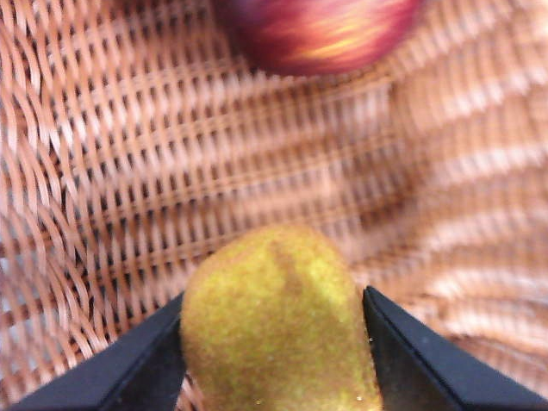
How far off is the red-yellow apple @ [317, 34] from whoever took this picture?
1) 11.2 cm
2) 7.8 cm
1
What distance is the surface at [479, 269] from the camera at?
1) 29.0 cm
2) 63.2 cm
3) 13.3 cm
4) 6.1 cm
3
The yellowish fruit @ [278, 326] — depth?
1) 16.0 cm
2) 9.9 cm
2
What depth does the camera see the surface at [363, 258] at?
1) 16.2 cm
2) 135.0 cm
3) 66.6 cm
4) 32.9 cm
1
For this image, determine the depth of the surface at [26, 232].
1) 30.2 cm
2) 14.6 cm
2
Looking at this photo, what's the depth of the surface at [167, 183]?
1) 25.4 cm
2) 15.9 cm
2
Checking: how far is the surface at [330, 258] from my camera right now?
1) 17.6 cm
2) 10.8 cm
2
